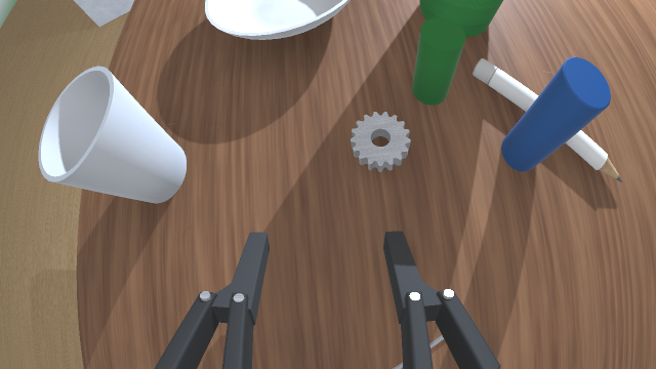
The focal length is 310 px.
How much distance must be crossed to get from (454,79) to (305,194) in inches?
5.22

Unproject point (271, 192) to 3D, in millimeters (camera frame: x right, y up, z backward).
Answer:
(-37, -5, -198)

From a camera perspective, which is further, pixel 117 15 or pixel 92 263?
pixel 117 15

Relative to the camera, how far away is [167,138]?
189 mm

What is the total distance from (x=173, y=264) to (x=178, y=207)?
0.135ft

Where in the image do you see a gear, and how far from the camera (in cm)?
(385,131), 18.8 cm

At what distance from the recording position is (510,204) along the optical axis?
172 mm

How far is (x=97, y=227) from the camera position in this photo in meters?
0.213

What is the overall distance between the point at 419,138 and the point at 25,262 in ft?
5.670

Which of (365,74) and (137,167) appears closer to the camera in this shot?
(137,167)

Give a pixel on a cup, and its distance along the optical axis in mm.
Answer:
[117, 147], 135 mm

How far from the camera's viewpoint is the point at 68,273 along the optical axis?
2.916ft

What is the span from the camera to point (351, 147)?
0.198 metres

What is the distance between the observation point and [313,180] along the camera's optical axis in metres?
0.196

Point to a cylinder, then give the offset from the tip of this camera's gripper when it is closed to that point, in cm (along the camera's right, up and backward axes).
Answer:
(437,59), offset (6.0, 9.8, 0.9)

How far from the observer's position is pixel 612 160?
0.166 metres

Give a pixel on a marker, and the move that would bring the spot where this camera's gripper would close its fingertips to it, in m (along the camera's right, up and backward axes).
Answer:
(526, 99), offset (0.135, 0.087, -0.014)

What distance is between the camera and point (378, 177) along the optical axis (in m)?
0.190

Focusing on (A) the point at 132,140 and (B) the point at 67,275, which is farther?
(B) the point at 67,275

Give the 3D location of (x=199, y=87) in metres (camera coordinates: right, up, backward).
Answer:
(-0.106, 0.080, -0.233)

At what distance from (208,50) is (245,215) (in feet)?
0.512
